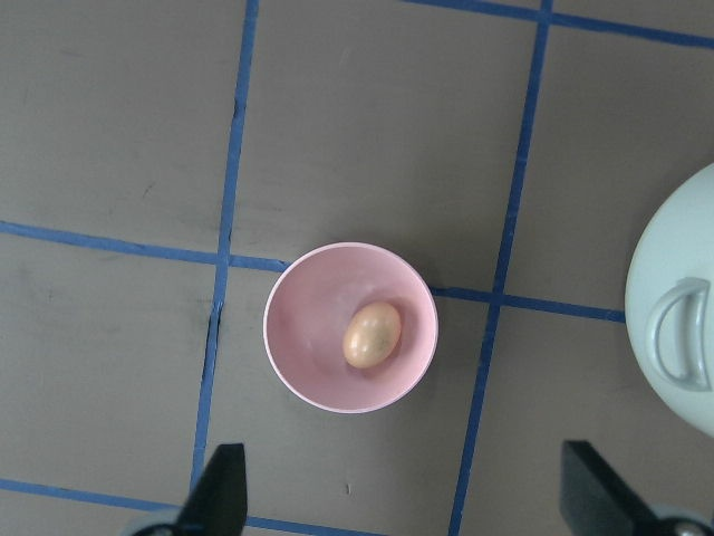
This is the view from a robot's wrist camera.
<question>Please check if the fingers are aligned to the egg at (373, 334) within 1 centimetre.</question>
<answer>nope</answer>
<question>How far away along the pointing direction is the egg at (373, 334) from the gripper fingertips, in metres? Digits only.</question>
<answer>0.252</answer>
